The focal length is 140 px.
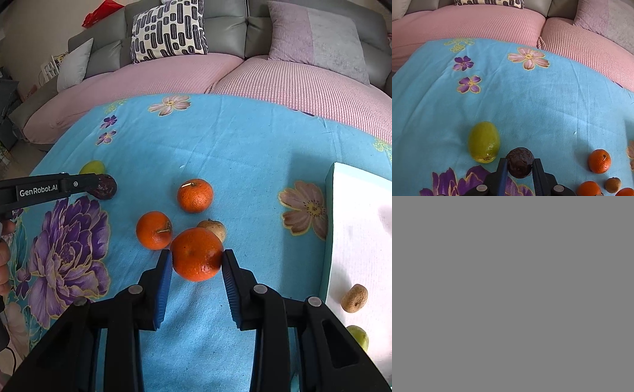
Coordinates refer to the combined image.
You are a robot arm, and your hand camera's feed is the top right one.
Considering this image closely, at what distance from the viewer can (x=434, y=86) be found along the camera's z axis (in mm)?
212

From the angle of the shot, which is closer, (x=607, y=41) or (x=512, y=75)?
(x=512, y=75)

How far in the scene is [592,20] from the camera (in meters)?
0.524

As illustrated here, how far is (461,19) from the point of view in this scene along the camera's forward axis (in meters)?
0.446

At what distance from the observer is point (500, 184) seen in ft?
0.250

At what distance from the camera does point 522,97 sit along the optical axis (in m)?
0.219

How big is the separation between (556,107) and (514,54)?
14.9 centimetres

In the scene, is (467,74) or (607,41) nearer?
(467,74)

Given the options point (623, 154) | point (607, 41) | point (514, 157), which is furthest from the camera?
point (607, 41)

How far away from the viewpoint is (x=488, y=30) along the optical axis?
399mm

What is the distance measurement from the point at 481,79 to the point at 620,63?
18.97 inches

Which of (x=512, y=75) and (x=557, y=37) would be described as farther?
(x=557, y=37)

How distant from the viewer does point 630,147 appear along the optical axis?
0.184 m

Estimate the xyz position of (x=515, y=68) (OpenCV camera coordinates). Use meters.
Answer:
(0.005, -0.058, 0.263)

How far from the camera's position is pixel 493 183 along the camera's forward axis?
0.077 meters

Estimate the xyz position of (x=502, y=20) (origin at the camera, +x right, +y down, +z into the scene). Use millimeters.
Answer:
(-39, -289, 453)

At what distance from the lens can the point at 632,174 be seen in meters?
0.147

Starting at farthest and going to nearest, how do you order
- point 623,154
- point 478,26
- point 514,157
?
1. point 478,26
2. point 623,154
3. point 514,157

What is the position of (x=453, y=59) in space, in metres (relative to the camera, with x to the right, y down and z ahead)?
(-0.122, -0.085, 0.262)

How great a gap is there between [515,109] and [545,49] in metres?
0.276

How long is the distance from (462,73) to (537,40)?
0.313 metres

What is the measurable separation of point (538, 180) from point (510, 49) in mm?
279

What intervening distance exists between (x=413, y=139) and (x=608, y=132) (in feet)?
1.034
